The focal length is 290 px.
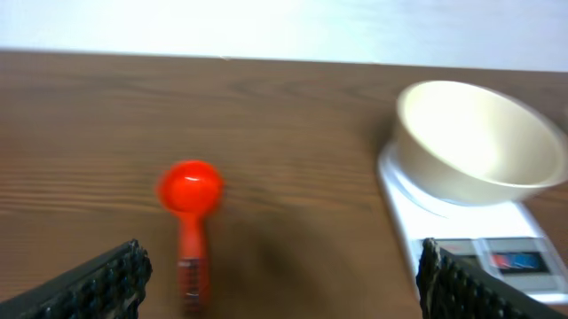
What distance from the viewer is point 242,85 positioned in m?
0.495

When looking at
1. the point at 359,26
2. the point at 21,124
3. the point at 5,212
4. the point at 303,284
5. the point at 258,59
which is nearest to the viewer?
the point at 303,284

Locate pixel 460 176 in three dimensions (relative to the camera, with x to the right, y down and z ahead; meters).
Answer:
(0.157, 0.015, 0.260)

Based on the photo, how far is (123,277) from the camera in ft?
0.262

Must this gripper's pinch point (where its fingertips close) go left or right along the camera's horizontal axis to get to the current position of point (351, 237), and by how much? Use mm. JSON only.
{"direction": "right", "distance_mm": 70}

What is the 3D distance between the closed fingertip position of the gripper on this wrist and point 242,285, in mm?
196

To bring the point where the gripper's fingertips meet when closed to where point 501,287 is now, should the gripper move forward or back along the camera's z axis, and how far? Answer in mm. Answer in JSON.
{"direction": "back", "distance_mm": 27}

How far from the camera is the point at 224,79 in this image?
0.504 metres

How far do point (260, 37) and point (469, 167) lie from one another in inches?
15.64

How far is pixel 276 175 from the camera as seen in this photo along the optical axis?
0.361 meters

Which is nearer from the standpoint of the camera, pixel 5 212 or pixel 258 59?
pixel 5 212

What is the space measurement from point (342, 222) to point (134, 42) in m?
0.484

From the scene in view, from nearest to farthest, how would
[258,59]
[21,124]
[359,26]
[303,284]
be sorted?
[303,284], [21,124], [359,26], [258,59]

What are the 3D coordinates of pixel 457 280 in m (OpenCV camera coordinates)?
(0.045, 0.032, 0.075)

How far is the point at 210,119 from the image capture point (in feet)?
1.400

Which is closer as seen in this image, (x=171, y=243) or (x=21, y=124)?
(x=171, y=243)

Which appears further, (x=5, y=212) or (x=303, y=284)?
(x=5, y=212)

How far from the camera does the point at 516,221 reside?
0.319 metres

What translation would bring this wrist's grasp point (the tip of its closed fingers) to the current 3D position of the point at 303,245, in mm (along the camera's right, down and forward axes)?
(18, 55, 204)

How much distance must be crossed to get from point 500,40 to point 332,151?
18.01 inches

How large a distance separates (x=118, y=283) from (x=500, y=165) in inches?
15.67

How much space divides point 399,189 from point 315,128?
0.507ft

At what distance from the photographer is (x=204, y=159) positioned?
0.372 metres

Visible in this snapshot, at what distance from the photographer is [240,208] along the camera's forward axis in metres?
0.324

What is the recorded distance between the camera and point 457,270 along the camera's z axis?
77 mm

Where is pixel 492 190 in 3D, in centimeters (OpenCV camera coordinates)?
(18.4, 2.8, 25.7)

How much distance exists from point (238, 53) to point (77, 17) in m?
0.273
